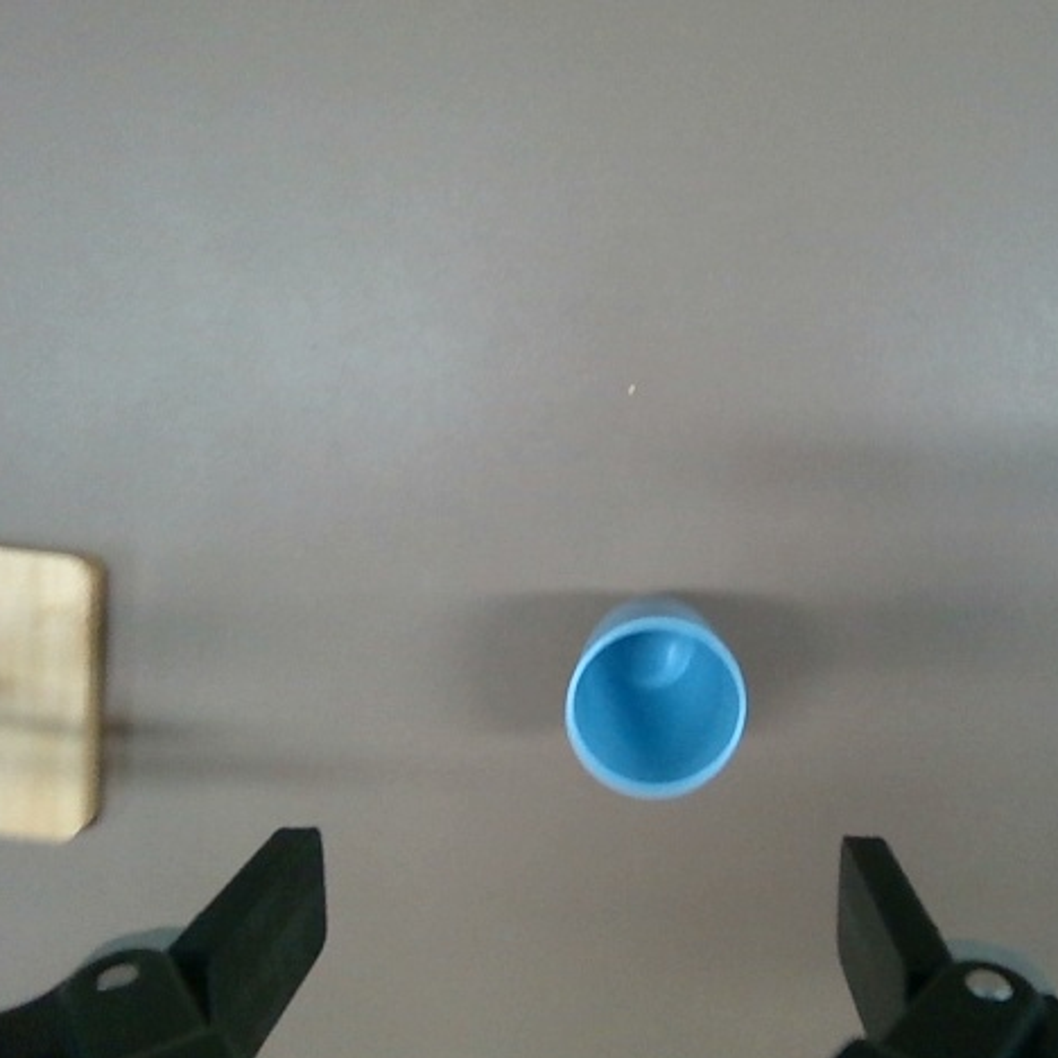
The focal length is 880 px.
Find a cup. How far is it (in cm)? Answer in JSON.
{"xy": [658, 688], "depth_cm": 48.1}
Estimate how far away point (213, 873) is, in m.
0.498
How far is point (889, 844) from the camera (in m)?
0.510
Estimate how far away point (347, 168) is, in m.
0.438
